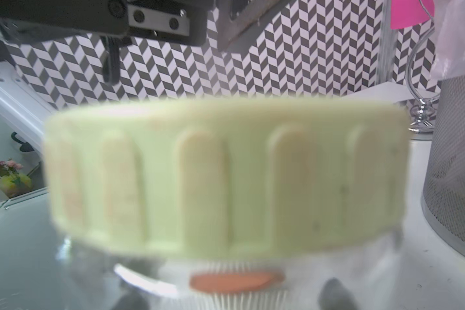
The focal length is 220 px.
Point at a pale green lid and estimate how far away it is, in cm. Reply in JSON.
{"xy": [232, 178], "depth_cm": 3.8}
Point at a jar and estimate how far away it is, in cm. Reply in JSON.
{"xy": [228, 209], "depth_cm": 3.8}
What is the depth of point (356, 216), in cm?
4.3
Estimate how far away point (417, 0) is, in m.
0.410
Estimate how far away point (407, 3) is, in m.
0.421
